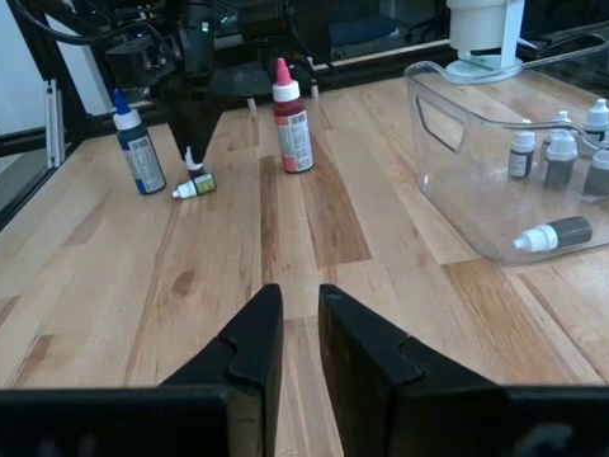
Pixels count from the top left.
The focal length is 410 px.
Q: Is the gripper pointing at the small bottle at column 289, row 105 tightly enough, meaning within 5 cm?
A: yes
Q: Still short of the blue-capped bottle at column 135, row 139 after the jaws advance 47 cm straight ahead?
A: no
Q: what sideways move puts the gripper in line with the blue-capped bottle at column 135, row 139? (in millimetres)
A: left by 151
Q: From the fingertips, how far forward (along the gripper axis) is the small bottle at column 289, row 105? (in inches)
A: 13.7
